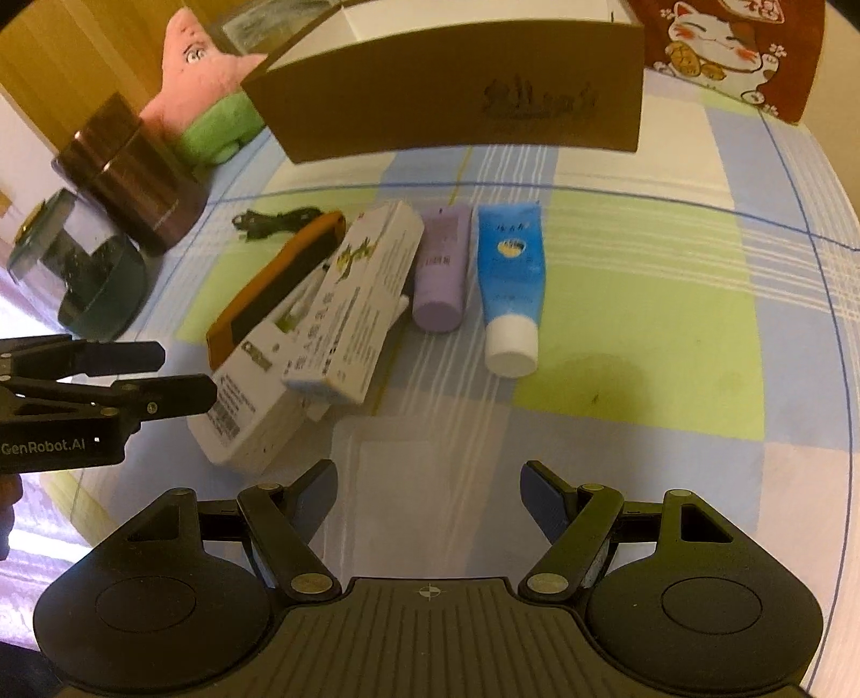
[request] Before I do anything, I need to know how wide the blue tube is. [cm]
[reply] 3.7 centimeters
[request] What's the camera depth reading for the cloth? [cm]
[reply] 21.6 centimeters
